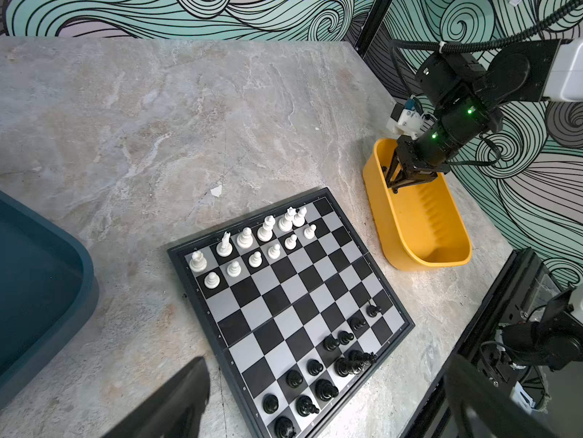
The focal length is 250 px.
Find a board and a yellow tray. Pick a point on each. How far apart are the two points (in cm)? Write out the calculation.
Board: pixel (270, 314), depth ≈ 29.8 cm
Yellow tray: pixel (425, 241), depth ≈ 49.0 cm
Gap in the image plane ≈ 27.5 cm
Depth gap = 49.0 − 29.8 = 19.2 cm
Total distance = √(gap in the image plane² + depth gap²) = √(27.5² + 19.2²) = 33.5 cm
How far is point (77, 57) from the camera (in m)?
0.365
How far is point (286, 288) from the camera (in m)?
0.319
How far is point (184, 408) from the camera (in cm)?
7.7
